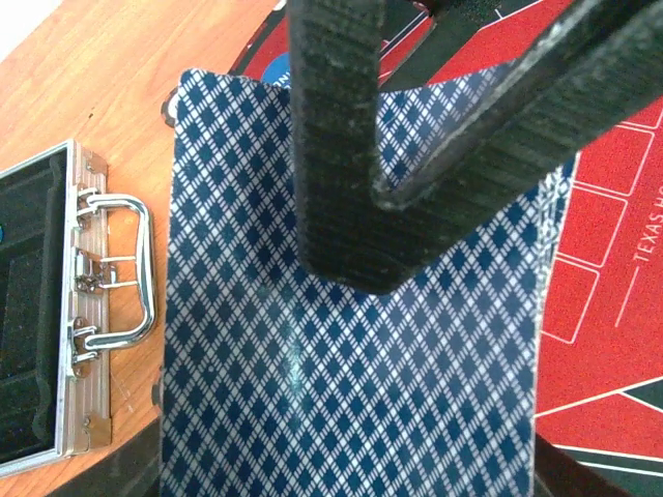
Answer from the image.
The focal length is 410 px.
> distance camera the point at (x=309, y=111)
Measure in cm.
4.7
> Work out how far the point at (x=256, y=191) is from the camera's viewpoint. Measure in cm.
6.1
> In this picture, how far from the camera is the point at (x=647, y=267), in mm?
173
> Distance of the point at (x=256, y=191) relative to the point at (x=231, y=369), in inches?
1.1
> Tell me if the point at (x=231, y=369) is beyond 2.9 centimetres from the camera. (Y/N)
Y
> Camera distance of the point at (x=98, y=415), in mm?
228
